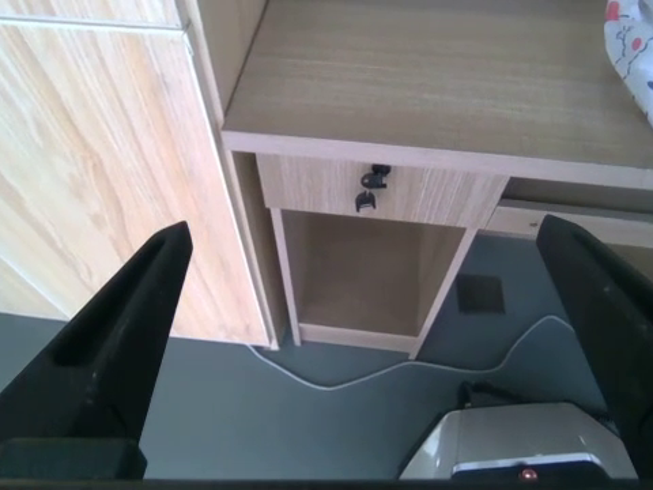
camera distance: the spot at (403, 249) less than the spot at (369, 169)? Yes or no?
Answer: no
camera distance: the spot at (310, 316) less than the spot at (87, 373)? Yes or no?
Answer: no
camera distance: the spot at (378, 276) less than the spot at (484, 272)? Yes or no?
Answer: yes
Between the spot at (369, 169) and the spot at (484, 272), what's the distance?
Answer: 78.7 centimetres
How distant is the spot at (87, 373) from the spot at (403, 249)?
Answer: 102.2 centimetres
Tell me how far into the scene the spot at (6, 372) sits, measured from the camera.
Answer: 104.9 centimetres
